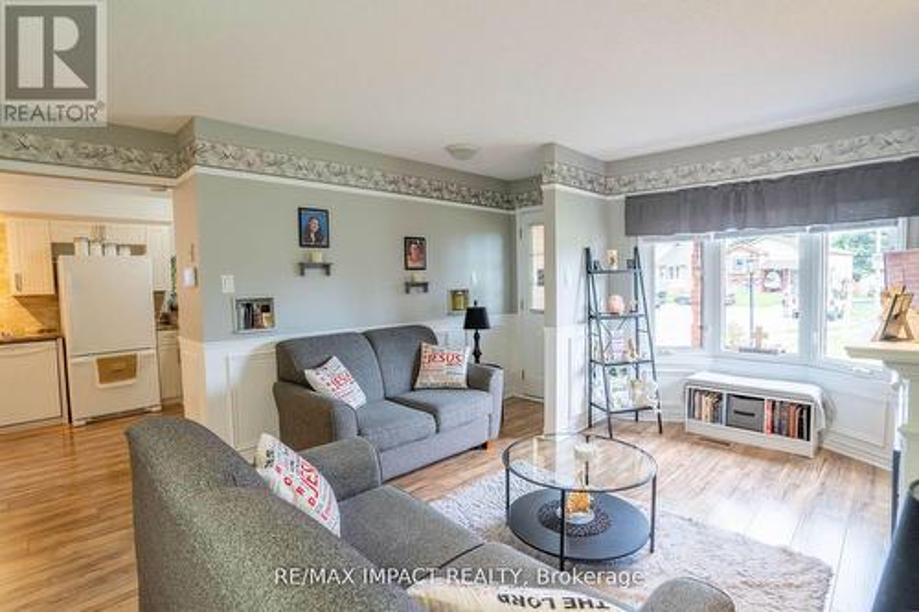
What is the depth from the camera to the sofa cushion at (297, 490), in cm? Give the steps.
Edge pixels: (262, 433), (339, 536)
True size across the line of sight ≈ 41.5 cm
Apparent size = √((339 - 262)² + (536 - 433)²) = 129 px
Focal length ≈ 470 px
Depth = focal length · true size / apparent size = 470 · 41.5 / 129 = 151.2 cm
